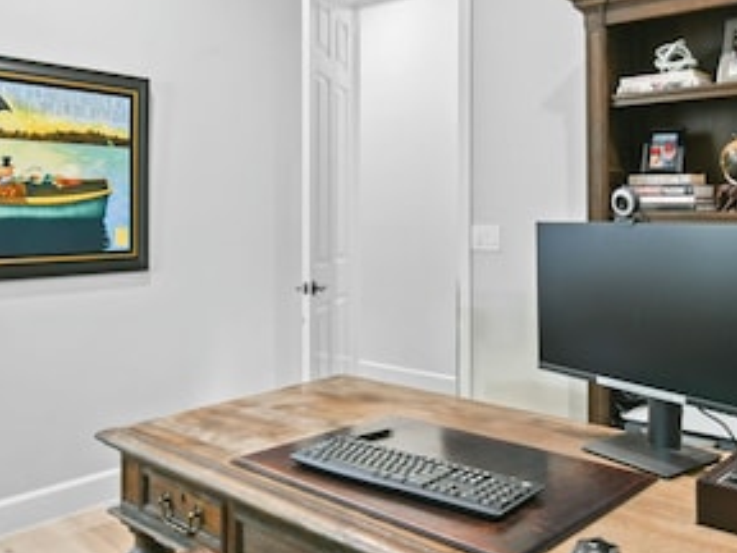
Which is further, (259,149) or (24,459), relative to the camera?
(259,149)

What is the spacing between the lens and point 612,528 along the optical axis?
3.95 ft

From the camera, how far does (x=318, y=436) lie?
1.69 m

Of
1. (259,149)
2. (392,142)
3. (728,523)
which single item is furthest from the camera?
(392,142)

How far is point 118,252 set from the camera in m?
3.38

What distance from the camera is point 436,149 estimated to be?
4647 millimetres

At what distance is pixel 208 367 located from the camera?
374 cm

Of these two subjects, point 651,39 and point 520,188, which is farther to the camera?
point 520,188

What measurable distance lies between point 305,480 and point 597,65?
1.95 meters

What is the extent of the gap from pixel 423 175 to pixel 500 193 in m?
1.25

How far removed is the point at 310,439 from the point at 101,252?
1.96 metres

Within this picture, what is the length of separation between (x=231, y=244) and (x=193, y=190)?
0.32m

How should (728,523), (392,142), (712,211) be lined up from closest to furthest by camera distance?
(728,523) → (712,211) → (392,142)

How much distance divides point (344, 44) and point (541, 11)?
3.13ft

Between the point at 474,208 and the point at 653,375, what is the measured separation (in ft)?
7.07

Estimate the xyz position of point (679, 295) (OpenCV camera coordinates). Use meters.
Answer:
(0.59, 0.04, 1.47)

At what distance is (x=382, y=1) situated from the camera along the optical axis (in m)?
3.96

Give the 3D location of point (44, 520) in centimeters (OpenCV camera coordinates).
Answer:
(-125, 95, 324)

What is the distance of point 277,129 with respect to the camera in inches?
155

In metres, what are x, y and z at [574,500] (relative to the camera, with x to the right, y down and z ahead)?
(0.34, 0.37, 1.30)

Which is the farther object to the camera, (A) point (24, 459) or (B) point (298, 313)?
(B) point (298, 313)

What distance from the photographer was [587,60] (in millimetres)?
2832

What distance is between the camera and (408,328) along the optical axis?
478 centimetres
